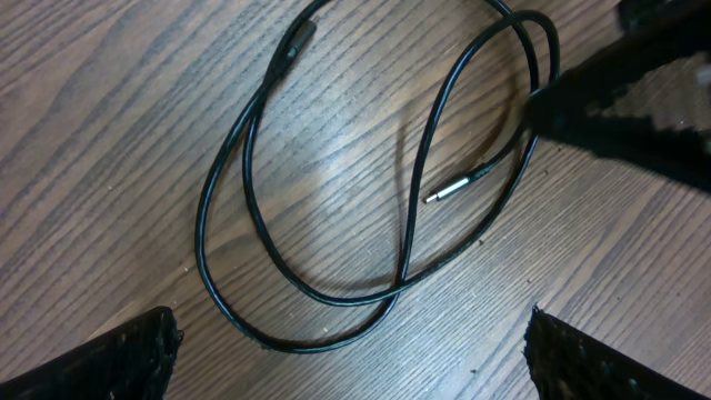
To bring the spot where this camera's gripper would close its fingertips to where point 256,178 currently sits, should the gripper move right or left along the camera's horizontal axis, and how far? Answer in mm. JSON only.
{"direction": "left", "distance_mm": 56}

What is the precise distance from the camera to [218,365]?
20.9cm

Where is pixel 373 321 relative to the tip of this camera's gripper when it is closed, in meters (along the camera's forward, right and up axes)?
(0.128, 0.012, -0.041)

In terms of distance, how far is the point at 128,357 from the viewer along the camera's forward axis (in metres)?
0.07

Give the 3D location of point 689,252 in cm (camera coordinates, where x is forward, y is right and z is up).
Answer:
(26.7, 24.9, -3.9)

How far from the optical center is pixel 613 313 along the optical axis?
0.26 metres

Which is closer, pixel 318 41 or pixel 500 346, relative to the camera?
pixel 318 41

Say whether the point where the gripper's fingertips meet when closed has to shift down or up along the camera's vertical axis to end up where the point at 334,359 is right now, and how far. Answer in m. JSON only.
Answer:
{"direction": "down", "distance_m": 0.064}

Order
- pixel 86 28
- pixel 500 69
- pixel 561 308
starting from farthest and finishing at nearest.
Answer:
1. pixel 561 308
2. pixel 500 69
3. pixel 86 28

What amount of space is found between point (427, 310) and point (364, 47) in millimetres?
166

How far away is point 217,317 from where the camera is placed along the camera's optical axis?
20.6 centimetres

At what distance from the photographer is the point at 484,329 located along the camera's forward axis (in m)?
0.24

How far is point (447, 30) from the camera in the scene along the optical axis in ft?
0.72

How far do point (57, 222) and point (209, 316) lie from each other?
93 millimetres

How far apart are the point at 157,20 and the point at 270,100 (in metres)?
0.07

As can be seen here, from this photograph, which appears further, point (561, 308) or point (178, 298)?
point (561, 308)

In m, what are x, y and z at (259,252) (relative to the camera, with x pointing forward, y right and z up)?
(0.208, -0.056, -0.030)

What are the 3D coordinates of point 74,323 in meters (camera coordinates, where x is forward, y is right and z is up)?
(0.192, -0.152, -0.066)

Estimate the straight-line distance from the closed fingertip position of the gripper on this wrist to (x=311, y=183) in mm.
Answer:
126

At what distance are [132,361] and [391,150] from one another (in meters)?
0.17

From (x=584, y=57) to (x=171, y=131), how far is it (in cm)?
26.2

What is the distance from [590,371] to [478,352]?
18.6 centimetres

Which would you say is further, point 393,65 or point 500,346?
point 500,346

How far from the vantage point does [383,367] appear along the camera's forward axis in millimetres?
228

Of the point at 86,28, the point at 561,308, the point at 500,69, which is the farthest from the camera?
the point at 561,308

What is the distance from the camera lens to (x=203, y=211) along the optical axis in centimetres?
19.7

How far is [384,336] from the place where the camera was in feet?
0.74
